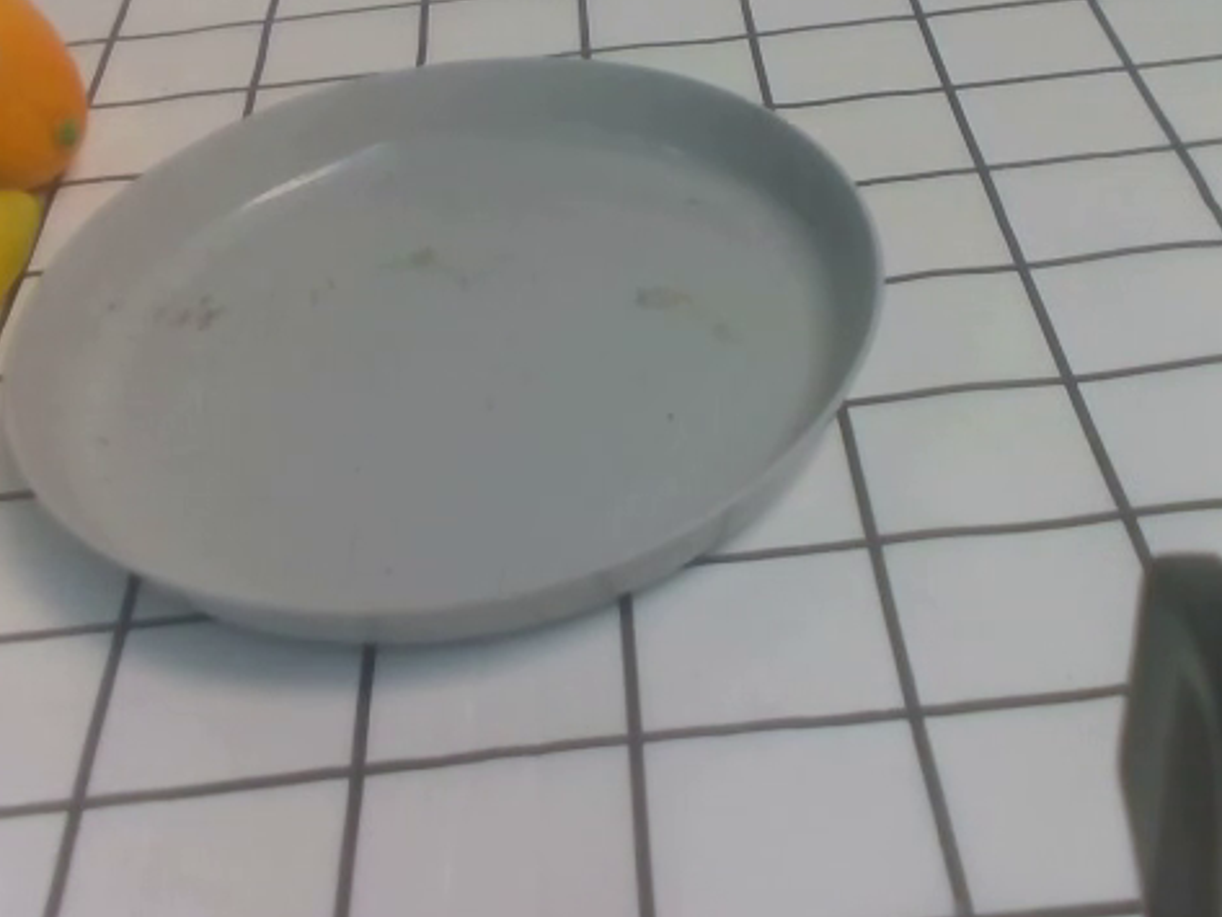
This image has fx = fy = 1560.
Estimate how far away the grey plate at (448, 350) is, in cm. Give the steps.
Actual size ≈ 19.0 cm
Edges: (9, 430), (879, 276)
Size in pixels = √((879 - 9)² + (430 - 276)²) = 884 px
Depth = focal length · actual size / size in pixels = 1560 · 19.0 / 884 = 33.5 cm
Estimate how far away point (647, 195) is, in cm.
39.3
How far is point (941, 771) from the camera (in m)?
0.268
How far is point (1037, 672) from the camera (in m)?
0.281
